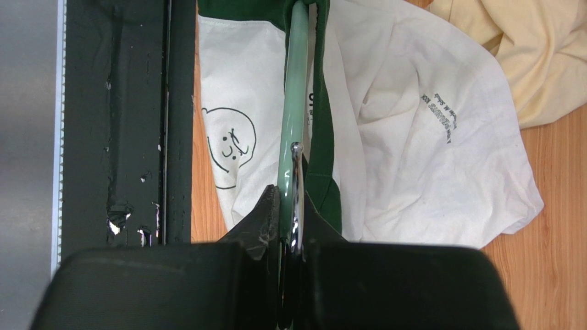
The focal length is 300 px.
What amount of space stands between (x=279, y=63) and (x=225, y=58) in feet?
0.192

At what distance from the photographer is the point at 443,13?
341 mm

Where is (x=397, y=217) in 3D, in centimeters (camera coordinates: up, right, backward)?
(-6.4, 13.0, -35.6)

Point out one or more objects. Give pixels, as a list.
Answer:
- hanger [296, 90]

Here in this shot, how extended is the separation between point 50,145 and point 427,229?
18.52 inches

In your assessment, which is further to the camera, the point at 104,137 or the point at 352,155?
the point at 104,137

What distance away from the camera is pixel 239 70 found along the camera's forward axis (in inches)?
12.03

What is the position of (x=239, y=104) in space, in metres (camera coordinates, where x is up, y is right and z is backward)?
(0.063, -0.053, -0.312)

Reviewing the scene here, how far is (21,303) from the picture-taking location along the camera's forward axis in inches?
13.99

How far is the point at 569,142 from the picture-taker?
36.8 centimetres

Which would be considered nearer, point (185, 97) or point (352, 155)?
point (352, 155)

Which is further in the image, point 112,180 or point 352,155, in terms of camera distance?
point 112,180

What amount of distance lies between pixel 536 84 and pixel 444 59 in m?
0.094

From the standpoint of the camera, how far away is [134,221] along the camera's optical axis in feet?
1.181

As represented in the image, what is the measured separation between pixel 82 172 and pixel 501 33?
0.503m

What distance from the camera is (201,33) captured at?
0.968 feet

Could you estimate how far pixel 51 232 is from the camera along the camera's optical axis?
0.356 m

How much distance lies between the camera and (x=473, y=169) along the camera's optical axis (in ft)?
1.150
